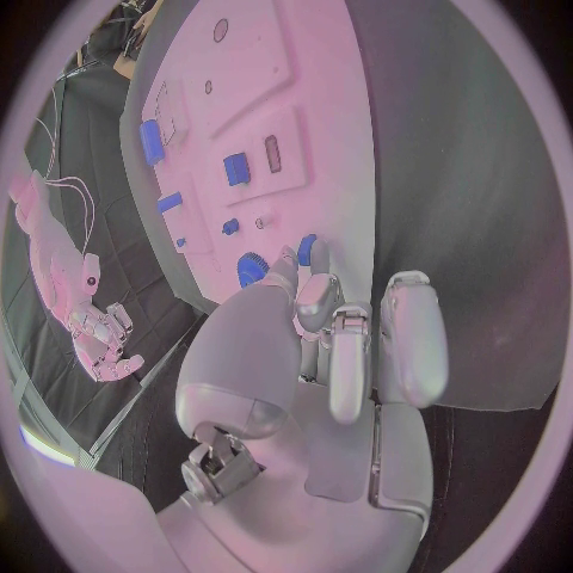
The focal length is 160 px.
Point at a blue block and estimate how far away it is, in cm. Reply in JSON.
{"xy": [235, 166], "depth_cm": 12.1}
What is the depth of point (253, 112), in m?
0.106
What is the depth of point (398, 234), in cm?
10.7
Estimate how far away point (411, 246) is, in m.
0.105
